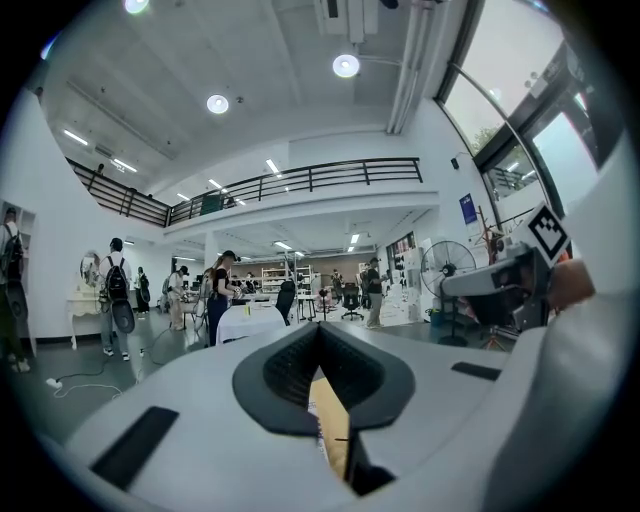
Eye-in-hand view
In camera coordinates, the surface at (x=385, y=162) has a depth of 10.4 feet.
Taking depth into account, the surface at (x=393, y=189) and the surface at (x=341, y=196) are 3.6 feet apart.
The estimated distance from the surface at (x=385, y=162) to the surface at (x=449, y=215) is 6.3 feet.
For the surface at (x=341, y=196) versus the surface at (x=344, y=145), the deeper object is the surface at (x=344, y=145).
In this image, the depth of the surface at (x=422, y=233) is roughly 11.1 feet.
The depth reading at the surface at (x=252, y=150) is 12.4 feet.
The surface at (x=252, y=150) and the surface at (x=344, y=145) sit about 8.7 feet from each other.
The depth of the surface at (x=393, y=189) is 8.9 feet.
